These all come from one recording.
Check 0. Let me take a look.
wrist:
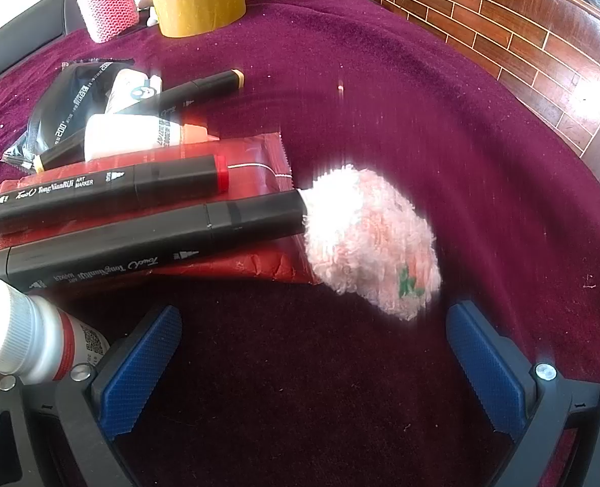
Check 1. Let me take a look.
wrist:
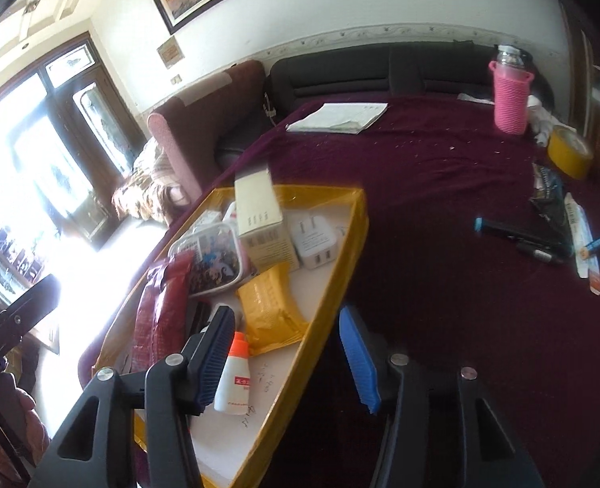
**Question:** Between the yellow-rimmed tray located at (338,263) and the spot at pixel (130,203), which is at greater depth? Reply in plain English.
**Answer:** Of the yellow-rimmed tray located at (338,263) and the spot at pixel (130,203), the more distant from the viewpoint is the spot at pixel (130,203).

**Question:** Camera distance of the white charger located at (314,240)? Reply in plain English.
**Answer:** The camera sees the white charger located at (314,240) at a depth of 24.2 cm.

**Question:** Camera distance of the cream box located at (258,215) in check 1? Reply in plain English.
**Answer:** The depth of the cream box located at (258,215) in check 1 is 21.7 cm.

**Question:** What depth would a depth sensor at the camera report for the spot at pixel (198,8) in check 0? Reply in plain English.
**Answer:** The spot at pixel (198,8) in check 0 is at a depth of 23.5 cm.

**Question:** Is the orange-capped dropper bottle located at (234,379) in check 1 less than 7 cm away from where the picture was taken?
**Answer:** No.

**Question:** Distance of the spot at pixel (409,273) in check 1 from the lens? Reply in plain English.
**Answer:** The range from the camera to the spot at pixel (409,273) in check 1 is 21.6 cm.

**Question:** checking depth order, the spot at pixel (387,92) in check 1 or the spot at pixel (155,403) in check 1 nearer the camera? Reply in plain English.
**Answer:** Between the spot at pixel (387,92) in check 1 and the spot at pixel (155,403) in check 1, the one closer to the camera is the spot at pixel (155,403) in check 1.

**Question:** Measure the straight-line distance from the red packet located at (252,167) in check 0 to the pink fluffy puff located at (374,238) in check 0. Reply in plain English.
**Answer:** The estimated distance from the pink fluffy puff located at (374,238) in check 0 to the red packet located at (252,167) in check 0 is 6.7 cm.

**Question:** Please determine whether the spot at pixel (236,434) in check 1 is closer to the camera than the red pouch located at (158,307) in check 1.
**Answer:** Yes.

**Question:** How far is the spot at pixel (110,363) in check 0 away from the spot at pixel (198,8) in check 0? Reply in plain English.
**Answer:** The spot at pixel (110,363) in check 0 and the spot at pixel (198,8) in check 0 sit about 31.8 cm from each other.

